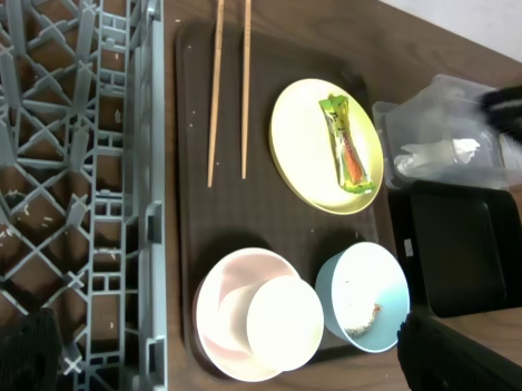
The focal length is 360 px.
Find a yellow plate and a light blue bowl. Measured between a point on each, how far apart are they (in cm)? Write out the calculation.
Yellow plate: at (301, 149), depth ~ 46.7 cm
Light blue bowl: at (365, 263), depth ~ 44.0 cm
Difference across the image ~ 16.0 cm
Depth difference = 46.7 - 44.0 = 2.7 cm
Total distance = sqrt(difference across the image**2 + depth difference**2) = sqrt(16.0**2 + 2.7**2) = 16.2 cm
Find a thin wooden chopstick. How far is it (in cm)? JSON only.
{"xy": [219, 18], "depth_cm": 45.1}
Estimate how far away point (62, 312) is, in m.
0.305
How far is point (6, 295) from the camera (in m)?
0.281
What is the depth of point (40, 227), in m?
0.315
